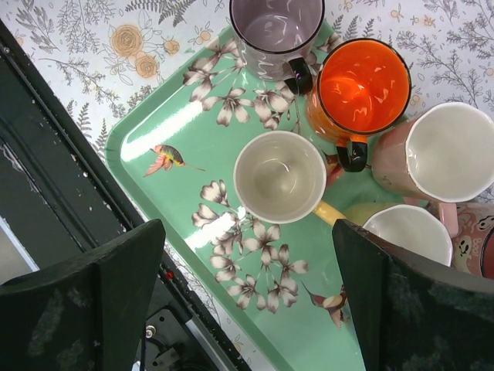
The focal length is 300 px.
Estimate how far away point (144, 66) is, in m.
0.37
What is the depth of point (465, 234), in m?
0.27
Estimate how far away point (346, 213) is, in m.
0.32
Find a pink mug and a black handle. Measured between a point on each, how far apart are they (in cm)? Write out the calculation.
Pink mug: at (433, 158), depth ≈ 29.4 cm
Black handle: at (299, 84), depth ≈ 29.1 cm
Offset in the image plane ≈ 15.0 cm
Depth offset = 29.4 − 29.1 = 0.3 cm
Total distance = √(offset in the image plane² + depth offset²) = √(15.0² + 0.3²) = 15.0 cm
